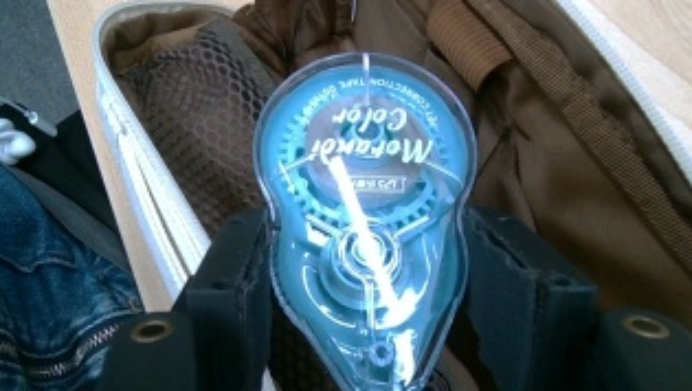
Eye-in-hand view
How far apart, point to point, are the spot at pixel 554,299 and the spot at pixel 585,378? Report lengths in cm. Tell me briefly.
Answer: About 1.3 cm apart.
distance from camera to the spot at pixel 664,3? Report lengths in cm. Tell me briefly.
Answer: Looks like 21.4 cm.
Kindly provide the distance between the spot at pixel 664,3 and the spot at pixel 23,150. Report lengths in cm. Tell me briefly.
Answer: Straight line: 35.2 cm.
When you look at this photo, can you tell me which of the two, the spot at pixel 554,299 or the spot at pixel 356,130, is positioned farther away from the camera that took it? Tell me briefly.
Answer: Probably the spot at pixel 356,130.
How far would I have to move to get from the spot at pixel 356,130 to the spot at pixel 88,106 in a straight line? Report lengths in cm. Tell me briefly.
Answer: Straight line: 19.1 cm.
camera to the spot at pixel 585,378 longer than camera to the spot at pixel 88,106? (Y/N)
Answer: N.
Distance from camera: which is greater, the spot at pixel 23,150 or the spot at pixel 324,128? Tell me briefly.
Answer: It's the spot at pixel 23,150.
